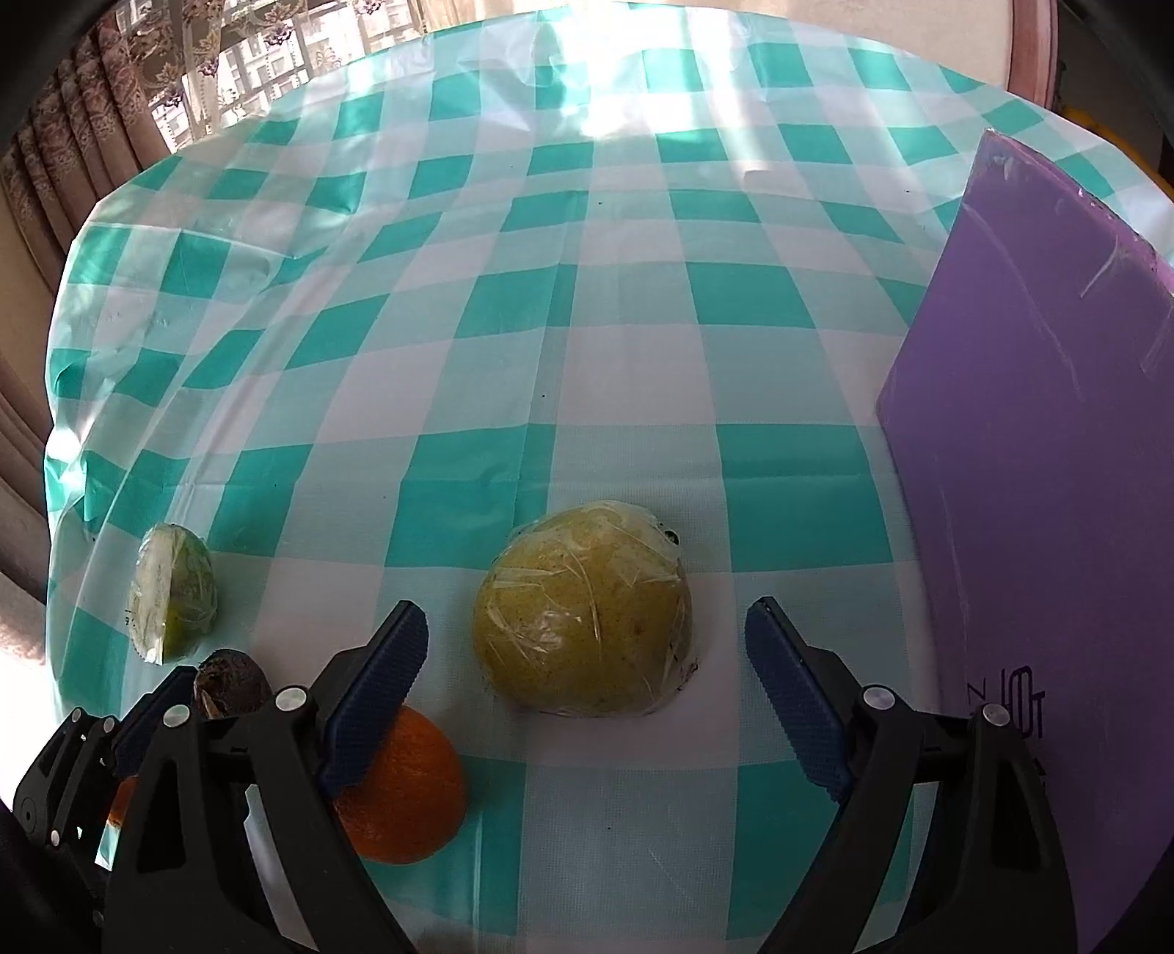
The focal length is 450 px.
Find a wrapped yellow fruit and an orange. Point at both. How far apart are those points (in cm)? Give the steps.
Wrapped yellow fruit: at (583, 639), depth ≈ 9.8 cm
Orange: at (411, 792), depth ≈ 7.6 cm
Offset in the image plane ≈ 4.9 cm
Depth offset = 9.8 - 7.6 = 2.2 cm
Straight-line distance = √(offset in the image plane² + depth offset²) = √(4.9² + 2.2²) = 5.4 cm
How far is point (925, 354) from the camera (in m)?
0.11
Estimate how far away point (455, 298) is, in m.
0.22
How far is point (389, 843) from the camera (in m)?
0.07
